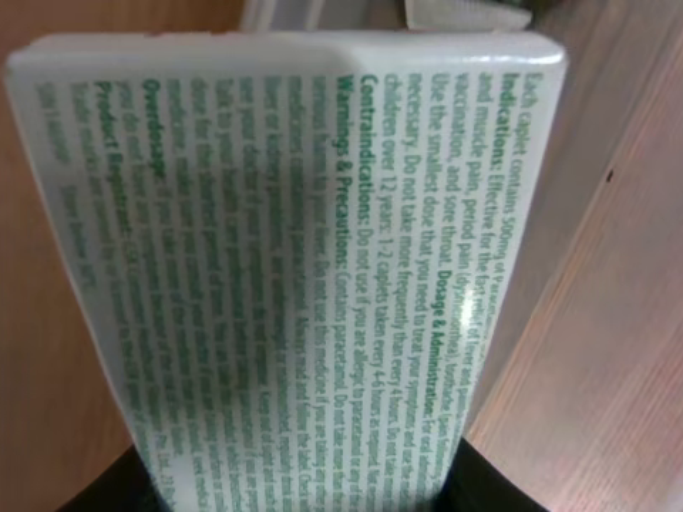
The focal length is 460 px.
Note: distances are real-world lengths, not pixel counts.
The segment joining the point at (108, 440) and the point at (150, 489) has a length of 250 millimetres.
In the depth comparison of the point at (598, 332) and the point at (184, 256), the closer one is the point at (184, 256).
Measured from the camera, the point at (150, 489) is 61 millimetres away.
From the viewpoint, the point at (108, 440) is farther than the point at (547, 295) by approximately 61 millimetres.
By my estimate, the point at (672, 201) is 190 millimetres from the camera.
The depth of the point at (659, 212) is 192 millimetres.
